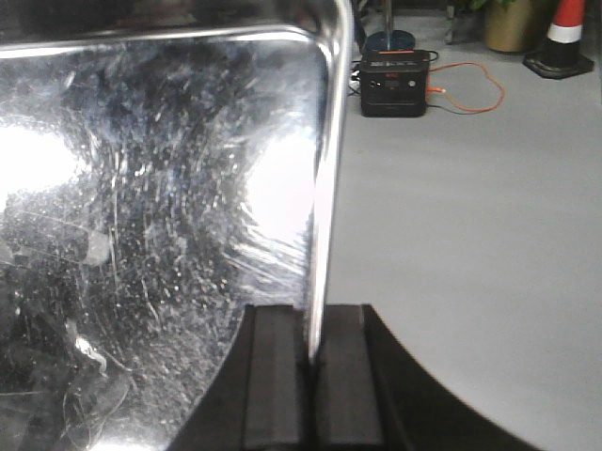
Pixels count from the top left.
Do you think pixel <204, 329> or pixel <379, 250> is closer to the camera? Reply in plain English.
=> The closer one is pixel <204, 329>.
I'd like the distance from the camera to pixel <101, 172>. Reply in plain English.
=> I'd estimate 8.5 in.
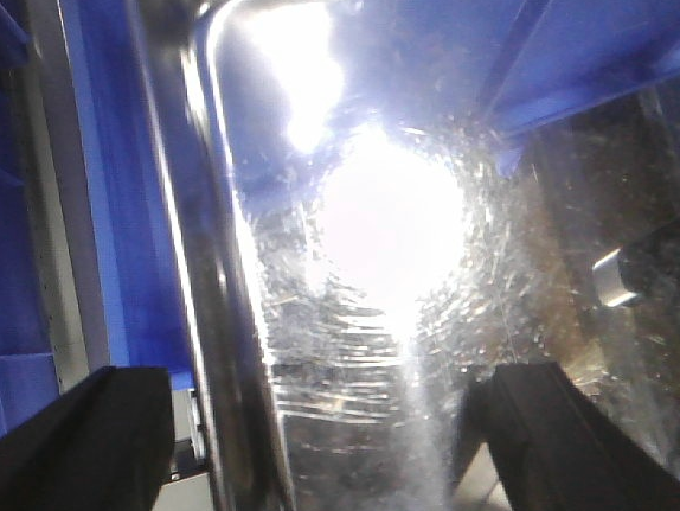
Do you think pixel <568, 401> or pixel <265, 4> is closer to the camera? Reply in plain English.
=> The closer one is pixel <568, 401>.
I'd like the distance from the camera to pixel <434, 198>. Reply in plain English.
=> I'd estimate 6.6 in.
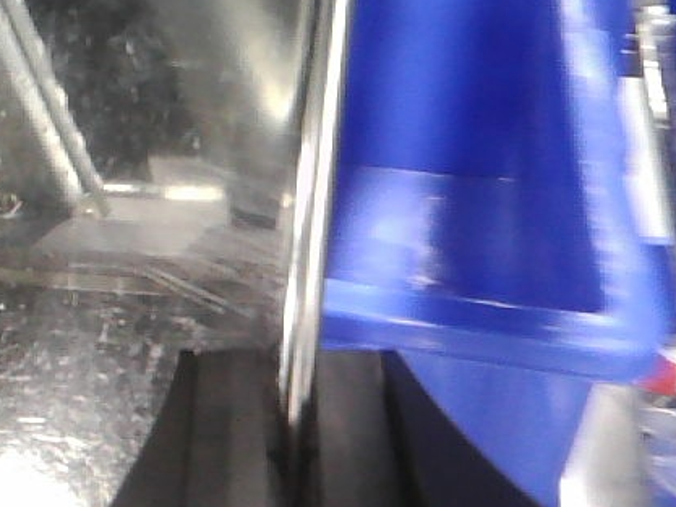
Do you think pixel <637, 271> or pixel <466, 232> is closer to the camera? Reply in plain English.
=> The closer one is pixel <637, 271>.
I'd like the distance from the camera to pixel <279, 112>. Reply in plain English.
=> I'd estimate 7.1 in.
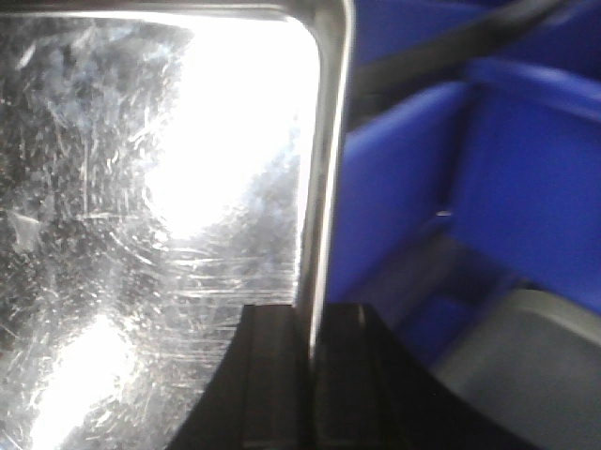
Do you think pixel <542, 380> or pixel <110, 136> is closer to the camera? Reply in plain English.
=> The closer one is pixel <110, 136>.
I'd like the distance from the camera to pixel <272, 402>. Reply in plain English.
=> I'd estimate 3.1 in.
